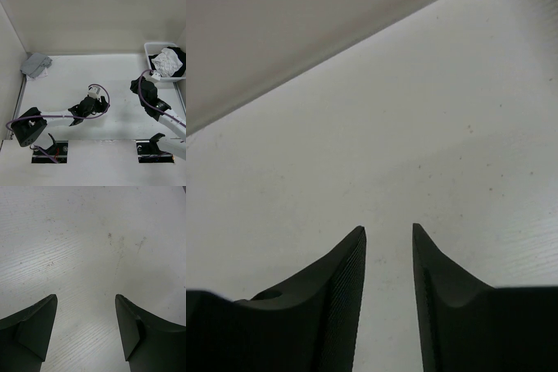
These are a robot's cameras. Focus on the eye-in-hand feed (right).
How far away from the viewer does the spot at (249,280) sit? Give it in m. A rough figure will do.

0.48 m.

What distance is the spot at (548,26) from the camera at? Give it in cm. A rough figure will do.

38 cm.

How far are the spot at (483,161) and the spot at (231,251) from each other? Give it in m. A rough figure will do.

0.40 m.

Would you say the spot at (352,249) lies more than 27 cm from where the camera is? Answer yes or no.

No.

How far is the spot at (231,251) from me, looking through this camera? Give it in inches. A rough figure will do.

21 in.

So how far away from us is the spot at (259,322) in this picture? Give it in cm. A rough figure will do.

5 cm.

